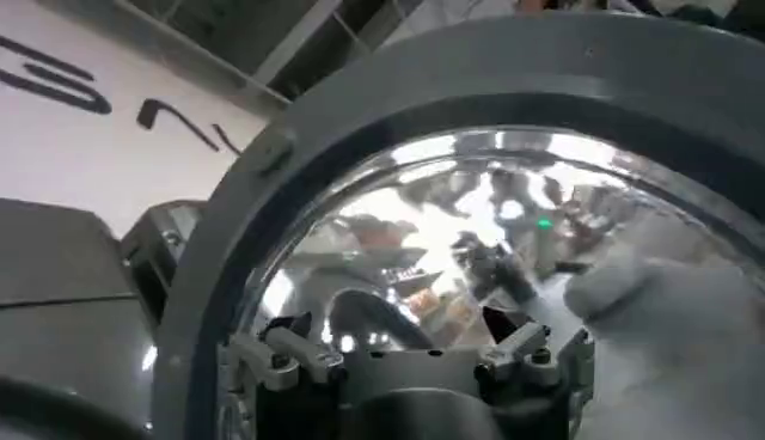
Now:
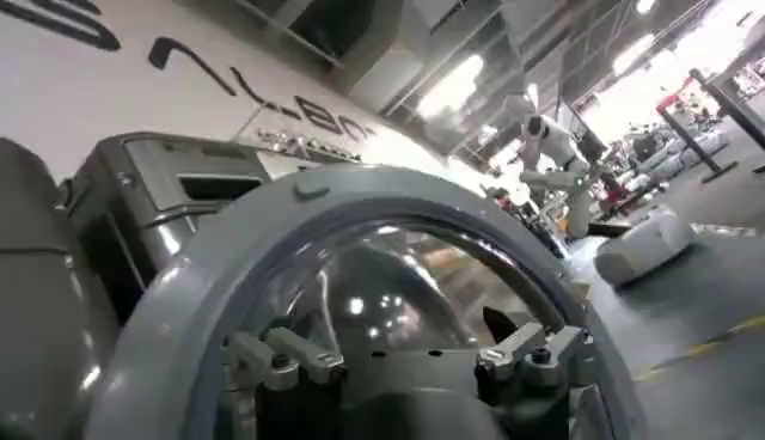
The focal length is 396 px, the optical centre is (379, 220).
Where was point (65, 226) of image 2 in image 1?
[130, 278]
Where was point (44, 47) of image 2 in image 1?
[43, 113]
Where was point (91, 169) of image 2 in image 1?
[139, 231]
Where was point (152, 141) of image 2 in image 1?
[188, 208]
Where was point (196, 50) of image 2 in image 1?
[181, 110]
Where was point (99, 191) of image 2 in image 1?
[147, 249]
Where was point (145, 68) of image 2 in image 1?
[136, 130]
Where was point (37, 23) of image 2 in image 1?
[37, 91]
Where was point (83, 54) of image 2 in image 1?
[78, 118]
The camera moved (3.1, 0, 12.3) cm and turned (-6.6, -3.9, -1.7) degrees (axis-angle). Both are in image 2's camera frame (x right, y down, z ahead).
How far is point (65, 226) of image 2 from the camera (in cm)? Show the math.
In image 1: (130, 278)
Lens distortion: small
With the camera's turn undone = (130, 278) rotated by (6.6, 3.9, 1.7) degrees = (167, 224)
Parallax in x = 167 − 65 = 102 px
Pixels from centre = 167 − 379 = -212 px
Depth = (focal length × move right − pixels from centre × move ahead) / parallax = (396 × 3.1 − (-212) × 12.3) / 102 = (1227.6 − (-2607.6)) / 102 = 3835.2 / 102 = 37.6 cm
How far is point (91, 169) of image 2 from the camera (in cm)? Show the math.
In image 1: (139, 231)
Lens distortion: small
With the camera's turn undone = (139, 231) rotated by (6.6, 3.9, 1.7) degrees = (174, 179)
Parallax in x = 174 − 91 = 83 px
Pixels from centre = 174 − 379 = -205 px
Depth = (focal length × move right − pixels from centre × move ahead) / parallax = (396 × 3.1 − (-205) × 12.3) / 83 = (1227.6 − (-2521.5)) / 83 = 3749.1 / 83 = 45.2 cm
